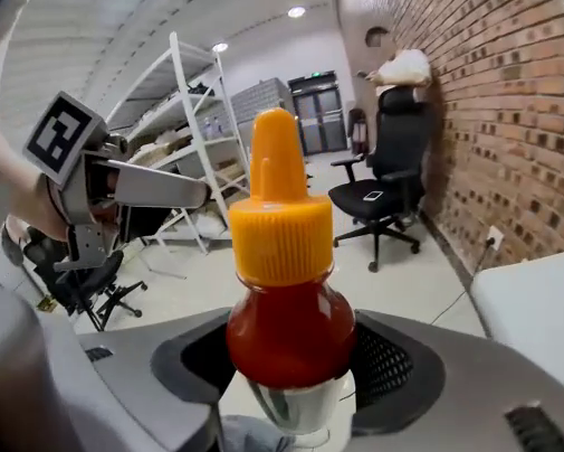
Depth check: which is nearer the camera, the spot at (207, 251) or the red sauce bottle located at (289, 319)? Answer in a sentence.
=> The closer one is the red sauce bottle located at (289, 319).
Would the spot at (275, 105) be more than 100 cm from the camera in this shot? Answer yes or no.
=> yes
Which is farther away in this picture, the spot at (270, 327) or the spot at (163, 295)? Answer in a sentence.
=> That would be the spot at (163, 295).
